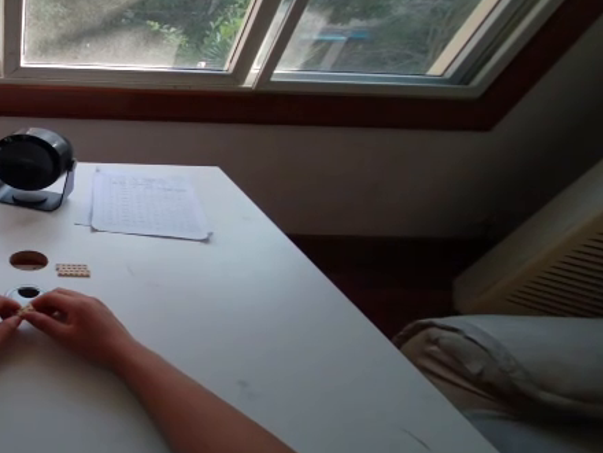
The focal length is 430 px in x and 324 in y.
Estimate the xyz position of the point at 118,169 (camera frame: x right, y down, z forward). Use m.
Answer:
(-0.349, -0.171, 0.940)

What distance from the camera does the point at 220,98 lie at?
1496 millimetres

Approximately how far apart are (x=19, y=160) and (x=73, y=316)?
0.403 m

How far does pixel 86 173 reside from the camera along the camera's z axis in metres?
0.888

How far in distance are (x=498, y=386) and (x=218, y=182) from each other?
2.567 ft

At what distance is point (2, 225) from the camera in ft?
2.053

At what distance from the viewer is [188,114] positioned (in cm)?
153.5

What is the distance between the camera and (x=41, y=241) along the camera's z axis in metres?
0.626

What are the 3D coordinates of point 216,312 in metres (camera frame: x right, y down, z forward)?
(-0.093, 0.152, 0.622)

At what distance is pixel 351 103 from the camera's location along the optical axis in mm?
1792

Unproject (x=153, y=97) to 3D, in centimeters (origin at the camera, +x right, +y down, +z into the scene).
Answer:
(-39.4, -55.2, 138.7)

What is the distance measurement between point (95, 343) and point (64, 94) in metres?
1.145

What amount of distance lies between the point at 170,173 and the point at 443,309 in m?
1.769

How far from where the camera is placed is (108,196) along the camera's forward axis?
0.817 m

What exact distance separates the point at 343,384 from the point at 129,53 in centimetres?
117.8

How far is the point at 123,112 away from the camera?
1387mm

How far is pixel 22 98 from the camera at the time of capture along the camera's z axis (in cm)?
115.2
